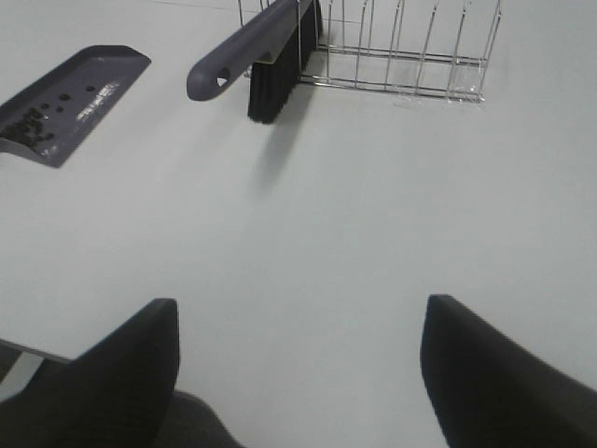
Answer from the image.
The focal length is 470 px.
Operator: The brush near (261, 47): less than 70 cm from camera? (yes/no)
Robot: yes
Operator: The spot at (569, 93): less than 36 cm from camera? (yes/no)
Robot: no
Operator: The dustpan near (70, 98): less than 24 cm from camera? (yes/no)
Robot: no
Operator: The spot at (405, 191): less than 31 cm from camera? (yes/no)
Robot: no
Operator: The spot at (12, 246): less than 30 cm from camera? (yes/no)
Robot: no
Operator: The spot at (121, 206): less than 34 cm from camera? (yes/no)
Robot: no
